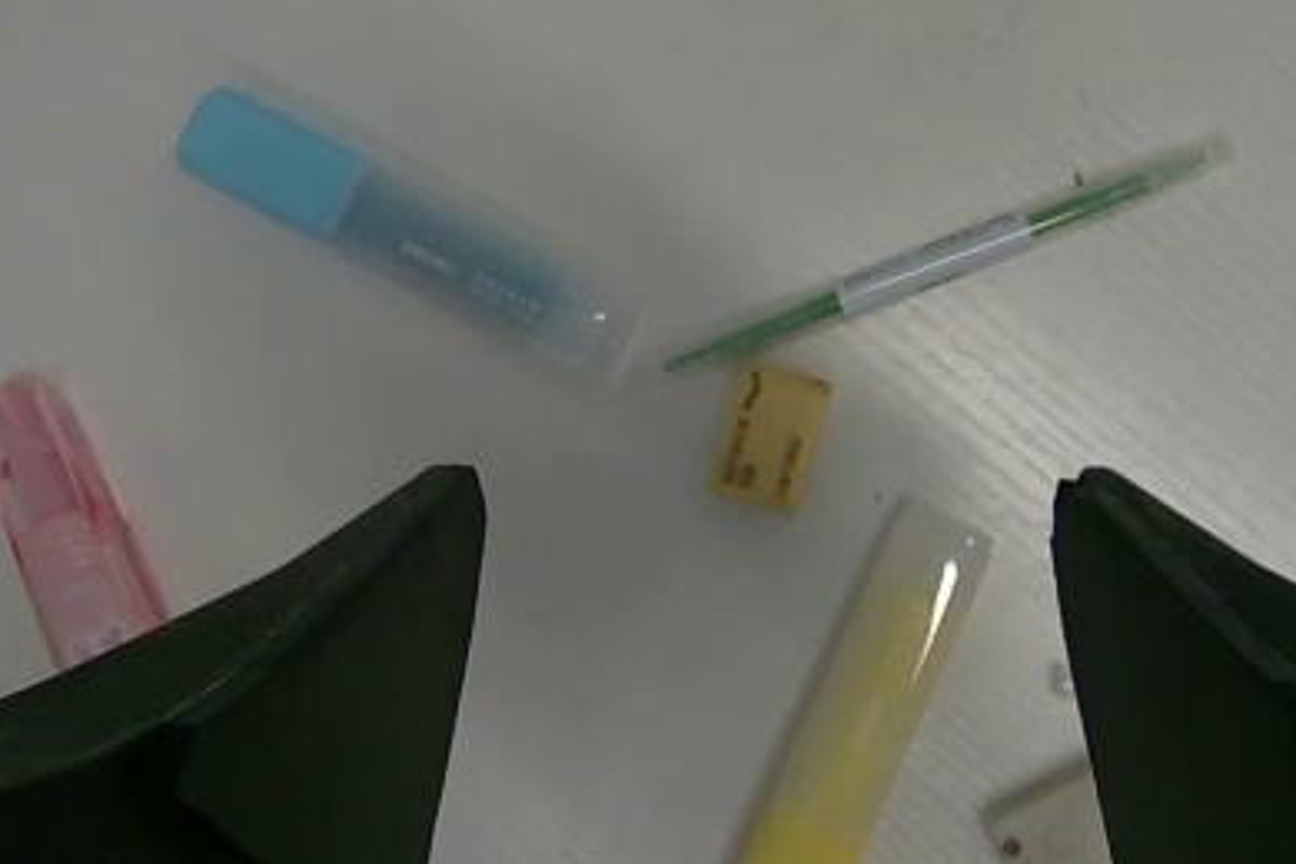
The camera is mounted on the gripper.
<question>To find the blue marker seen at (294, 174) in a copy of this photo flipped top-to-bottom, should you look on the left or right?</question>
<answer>Left</answer>
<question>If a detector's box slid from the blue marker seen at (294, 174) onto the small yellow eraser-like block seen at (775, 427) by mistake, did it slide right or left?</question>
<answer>Right</answer>
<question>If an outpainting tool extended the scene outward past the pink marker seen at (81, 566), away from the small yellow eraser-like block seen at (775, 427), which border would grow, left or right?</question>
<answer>Left</answer>
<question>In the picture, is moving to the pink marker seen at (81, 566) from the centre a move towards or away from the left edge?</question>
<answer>Towards</answer>
